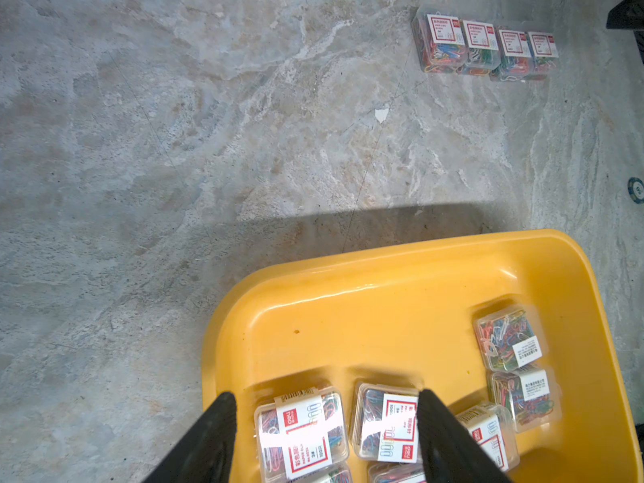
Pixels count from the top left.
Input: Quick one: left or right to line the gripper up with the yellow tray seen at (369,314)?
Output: right
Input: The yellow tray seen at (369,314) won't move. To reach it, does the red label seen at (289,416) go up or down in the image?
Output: up
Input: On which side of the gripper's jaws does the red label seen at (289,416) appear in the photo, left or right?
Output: left
